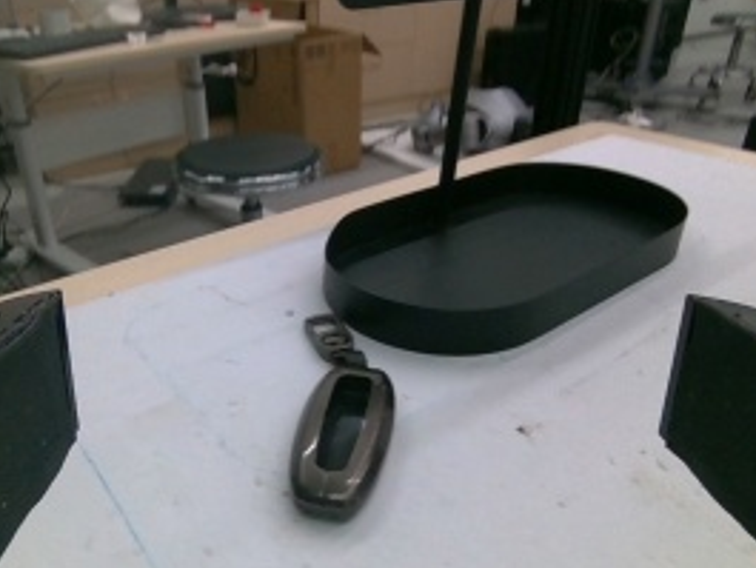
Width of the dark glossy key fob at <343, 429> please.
Probably around 3.9 centimeters.
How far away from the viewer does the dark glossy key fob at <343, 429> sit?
That's 27.2 centimeters.
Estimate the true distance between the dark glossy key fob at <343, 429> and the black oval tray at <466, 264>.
Best guess: 20.6 centimeters.
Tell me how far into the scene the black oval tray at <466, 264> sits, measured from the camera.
Looks like 43.7 centimeters.
